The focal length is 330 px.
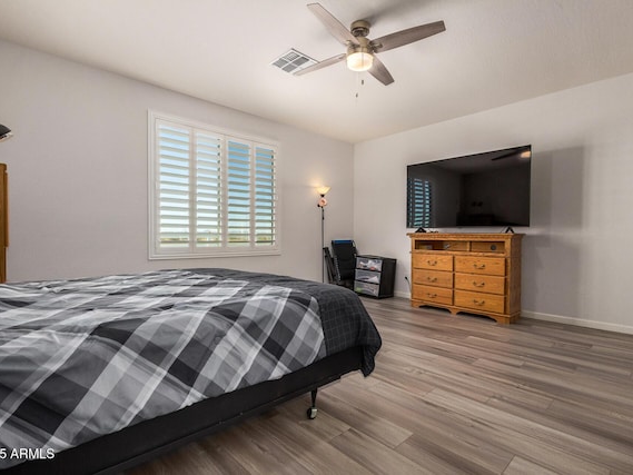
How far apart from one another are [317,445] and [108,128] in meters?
3.45

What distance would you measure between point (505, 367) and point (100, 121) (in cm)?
421

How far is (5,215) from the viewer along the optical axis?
98.9 inches

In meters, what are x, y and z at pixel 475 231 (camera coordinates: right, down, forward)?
(2.13, -0.07, 4.36)

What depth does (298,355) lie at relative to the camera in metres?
1.50

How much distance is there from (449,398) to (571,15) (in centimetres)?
286

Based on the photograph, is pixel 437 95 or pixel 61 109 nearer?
pixel 61 109

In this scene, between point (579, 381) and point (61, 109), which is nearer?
point (579, 381)

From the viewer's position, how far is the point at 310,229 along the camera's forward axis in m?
5.27

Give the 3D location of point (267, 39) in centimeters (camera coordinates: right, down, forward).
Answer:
(-40, -164, 279)

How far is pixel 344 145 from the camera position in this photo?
5.82 metres

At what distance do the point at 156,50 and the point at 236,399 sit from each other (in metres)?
3.02

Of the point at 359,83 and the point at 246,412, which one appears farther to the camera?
the point at 359,83

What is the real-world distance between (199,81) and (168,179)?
3.61 feet

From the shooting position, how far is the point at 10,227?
2.93m

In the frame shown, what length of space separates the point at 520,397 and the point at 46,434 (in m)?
2.27

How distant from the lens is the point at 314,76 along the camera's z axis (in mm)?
3405

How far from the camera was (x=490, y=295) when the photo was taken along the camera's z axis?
3.78 m

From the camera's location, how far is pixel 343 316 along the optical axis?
1.73 meters

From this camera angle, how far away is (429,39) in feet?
8.94

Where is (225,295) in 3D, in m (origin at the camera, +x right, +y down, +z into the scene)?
(-0.43, 0.27, 1.60)

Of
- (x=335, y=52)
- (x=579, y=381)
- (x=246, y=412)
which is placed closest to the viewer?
(x=246, y=412)

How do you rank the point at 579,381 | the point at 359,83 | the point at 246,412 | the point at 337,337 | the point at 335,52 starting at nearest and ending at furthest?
the point at 246,412 → the point at 337,337 → the point at 579,381 → the point at 335,52 → the point at 359,83
